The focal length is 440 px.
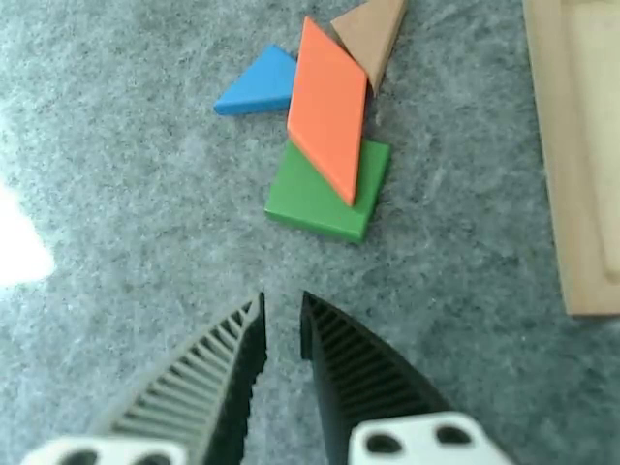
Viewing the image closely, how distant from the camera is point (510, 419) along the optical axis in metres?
0.127

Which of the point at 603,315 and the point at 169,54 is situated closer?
the point at 603,315

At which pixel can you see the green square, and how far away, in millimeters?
(310, 208), 139 millimeters

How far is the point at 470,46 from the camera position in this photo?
0.147 m

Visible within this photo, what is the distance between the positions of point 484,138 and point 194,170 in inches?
3.73

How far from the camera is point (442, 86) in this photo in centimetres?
14.4

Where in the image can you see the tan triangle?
(373, 29)

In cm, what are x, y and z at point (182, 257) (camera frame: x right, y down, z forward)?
(-3.9, 1.0, 14.7)

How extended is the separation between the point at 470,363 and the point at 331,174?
7.0 centimetres

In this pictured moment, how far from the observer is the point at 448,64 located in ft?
0.479

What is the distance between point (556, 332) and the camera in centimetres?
12.7

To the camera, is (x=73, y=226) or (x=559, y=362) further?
(x=73, y=226)

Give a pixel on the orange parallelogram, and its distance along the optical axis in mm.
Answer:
(327, 107), 145 mm

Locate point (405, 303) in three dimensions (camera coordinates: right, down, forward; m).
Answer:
(0.032, 0.023, 0.135)

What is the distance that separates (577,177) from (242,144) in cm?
10.6

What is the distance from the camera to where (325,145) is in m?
0.140

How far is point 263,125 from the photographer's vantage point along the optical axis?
0.149 m

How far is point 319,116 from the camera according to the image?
0.144 metres

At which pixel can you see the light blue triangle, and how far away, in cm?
(257, 85), 15.2 cm

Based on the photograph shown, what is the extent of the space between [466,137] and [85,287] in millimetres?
135
